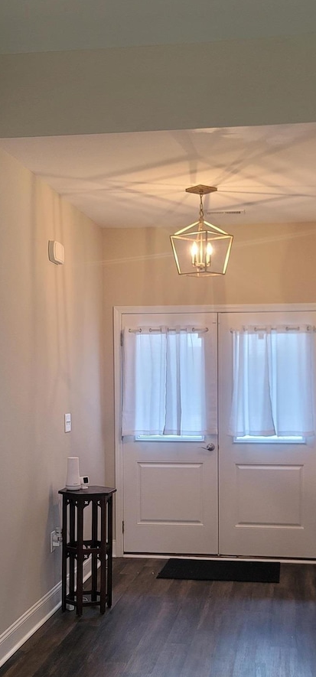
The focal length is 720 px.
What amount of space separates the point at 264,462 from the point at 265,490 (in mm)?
221

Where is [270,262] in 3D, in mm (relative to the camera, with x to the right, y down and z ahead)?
(861, -579, 5552)

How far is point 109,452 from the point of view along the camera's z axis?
18.8 ft

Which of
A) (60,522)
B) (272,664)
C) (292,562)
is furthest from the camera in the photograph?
(292,562)

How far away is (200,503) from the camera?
18.2 feet

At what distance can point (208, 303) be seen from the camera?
563cm

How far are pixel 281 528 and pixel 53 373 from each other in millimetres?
2231

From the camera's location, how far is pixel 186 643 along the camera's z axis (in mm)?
3760

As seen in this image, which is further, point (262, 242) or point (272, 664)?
point (262, 242)

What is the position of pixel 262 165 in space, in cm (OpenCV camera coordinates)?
(57, -93, 400)

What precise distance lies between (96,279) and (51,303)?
3.72 feet

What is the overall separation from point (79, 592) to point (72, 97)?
108 inches

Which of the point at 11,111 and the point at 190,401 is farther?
the point at 190,401

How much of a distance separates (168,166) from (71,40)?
81 centimetres

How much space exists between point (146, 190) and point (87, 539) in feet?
8.17

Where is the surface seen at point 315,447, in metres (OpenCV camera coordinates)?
(1.20, 0.83, 5.39)

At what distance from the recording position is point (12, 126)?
3.62 m

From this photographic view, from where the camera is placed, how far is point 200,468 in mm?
5569

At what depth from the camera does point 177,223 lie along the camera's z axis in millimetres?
5594

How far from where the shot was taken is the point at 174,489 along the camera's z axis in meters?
5.60

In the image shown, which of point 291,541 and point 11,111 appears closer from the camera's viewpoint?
point 11,111

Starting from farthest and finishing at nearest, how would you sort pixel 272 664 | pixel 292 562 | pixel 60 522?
pixel 292 562 > pixel 60 522 > pixel 272 664

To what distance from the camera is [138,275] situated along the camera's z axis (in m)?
5.77
